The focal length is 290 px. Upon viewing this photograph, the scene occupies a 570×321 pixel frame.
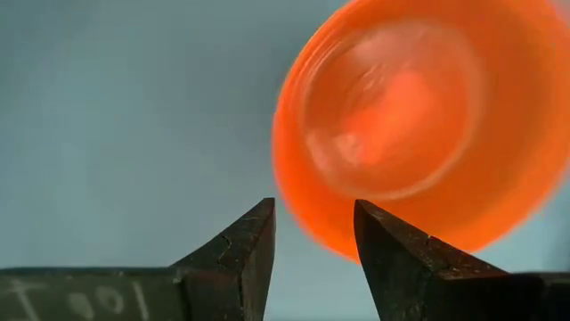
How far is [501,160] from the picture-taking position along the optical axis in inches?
5.48

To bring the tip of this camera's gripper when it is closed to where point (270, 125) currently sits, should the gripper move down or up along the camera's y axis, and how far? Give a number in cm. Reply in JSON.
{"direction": "up", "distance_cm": 4.0}

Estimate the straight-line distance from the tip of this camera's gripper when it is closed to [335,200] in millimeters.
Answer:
42

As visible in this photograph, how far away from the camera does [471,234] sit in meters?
0.135

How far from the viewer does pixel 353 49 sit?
0.446ft

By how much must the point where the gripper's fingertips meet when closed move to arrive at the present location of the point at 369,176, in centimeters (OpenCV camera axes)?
(3.3, -1.1, 4.7)

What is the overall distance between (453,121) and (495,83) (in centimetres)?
2.5

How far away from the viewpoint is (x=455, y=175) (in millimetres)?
151

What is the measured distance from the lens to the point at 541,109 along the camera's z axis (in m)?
0.127

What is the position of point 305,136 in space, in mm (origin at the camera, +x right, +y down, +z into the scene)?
(8, -13, 146)

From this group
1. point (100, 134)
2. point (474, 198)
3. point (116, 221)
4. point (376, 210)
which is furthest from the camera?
point (116, 221)

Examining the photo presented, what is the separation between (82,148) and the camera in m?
0.166

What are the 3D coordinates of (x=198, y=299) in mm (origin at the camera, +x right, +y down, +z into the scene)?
(-12, 19, 39)

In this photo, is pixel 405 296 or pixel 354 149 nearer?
pixel 405 296

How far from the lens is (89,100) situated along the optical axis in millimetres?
156

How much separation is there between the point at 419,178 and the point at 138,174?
0.162 meters

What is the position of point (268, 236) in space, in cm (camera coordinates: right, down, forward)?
(-0.6, 2.2, 8.8)

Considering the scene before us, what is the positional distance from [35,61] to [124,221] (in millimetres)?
101

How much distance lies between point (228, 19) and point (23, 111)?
0.123 metres

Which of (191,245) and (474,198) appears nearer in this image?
(474,198)

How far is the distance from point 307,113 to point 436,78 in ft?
0.221

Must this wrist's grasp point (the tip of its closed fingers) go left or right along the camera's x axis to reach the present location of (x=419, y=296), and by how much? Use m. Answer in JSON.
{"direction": "right", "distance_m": 0.018}

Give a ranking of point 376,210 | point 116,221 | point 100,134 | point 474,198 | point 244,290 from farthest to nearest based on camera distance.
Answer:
point 116,221
point 100,134
point 474,198
point 376,210
point 244,290

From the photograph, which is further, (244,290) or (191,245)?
(191,245)

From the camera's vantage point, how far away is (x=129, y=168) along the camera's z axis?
17.2cm

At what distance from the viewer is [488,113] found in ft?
0.469
